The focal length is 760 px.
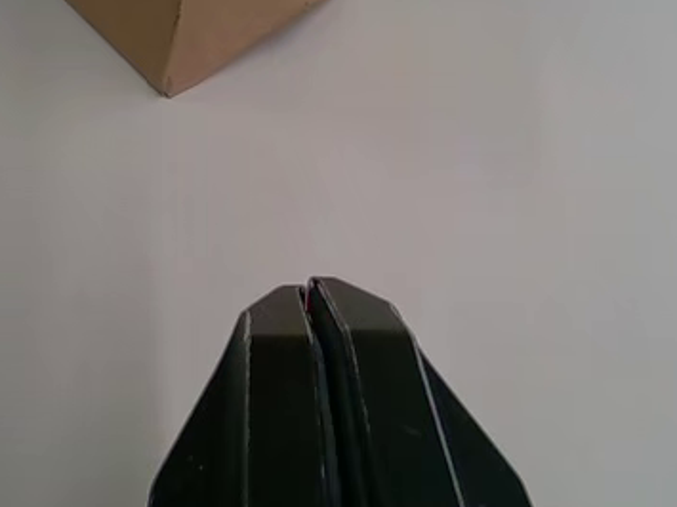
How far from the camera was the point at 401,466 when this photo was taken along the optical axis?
0.205 feet

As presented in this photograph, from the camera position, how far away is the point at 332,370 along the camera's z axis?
0.238 ft

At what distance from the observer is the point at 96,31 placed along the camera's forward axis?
0.20 metres

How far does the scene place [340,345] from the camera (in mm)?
73

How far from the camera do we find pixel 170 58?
0.18 meters

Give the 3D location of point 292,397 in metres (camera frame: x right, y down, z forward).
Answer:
(-0.004, 0.013, 0.067)

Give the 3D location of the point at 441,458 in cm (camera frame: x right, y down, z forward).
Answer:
(0.8, 1.7, 6.4)

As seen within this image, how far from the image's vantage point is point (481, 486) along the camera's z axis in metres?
0.06

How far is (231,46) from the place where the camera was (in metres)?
0.20

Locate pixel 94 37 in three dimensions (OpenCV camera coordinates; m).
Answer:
(-0.070, -0.062, 0.208)

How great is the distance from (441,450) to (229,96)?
16.1cm

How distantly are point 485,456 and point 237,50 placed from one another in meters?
0.17

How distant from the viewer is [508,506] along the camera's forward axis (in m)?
0.06

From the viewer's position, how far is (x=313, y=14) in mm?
234
